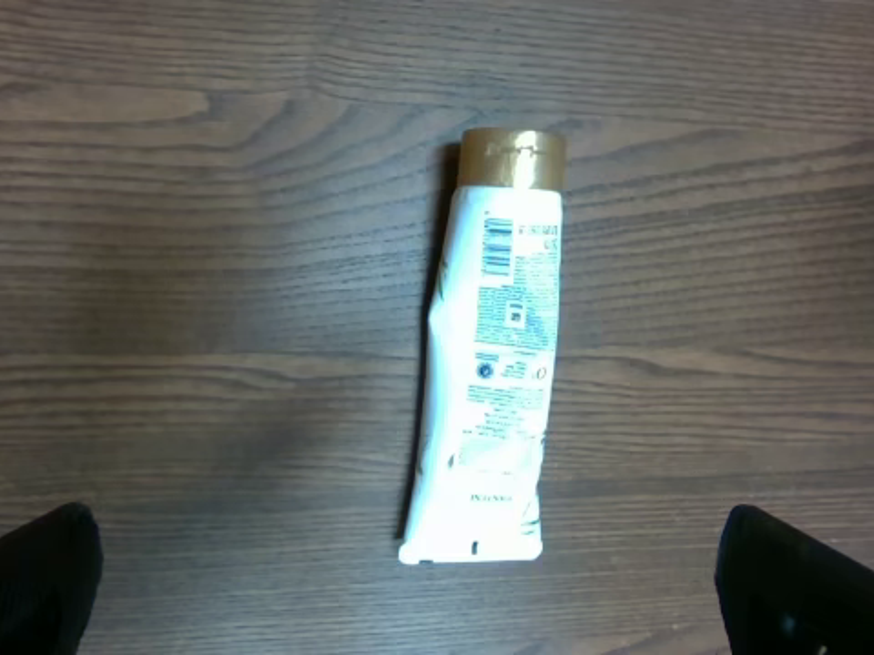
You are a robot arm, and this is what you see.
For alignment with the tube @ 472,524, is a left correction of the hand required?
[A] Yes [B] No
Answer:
B
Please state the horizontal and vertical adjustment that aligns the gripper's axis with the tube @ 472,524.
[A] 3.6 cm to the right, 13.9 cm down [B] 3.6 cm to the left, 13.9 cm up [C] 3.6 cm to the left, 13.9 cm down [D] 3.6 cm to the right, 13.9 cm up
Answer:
A
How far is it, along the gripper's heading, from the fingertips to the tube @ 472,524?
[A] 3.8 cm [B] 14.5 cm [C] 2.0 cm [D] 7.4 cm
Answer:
B
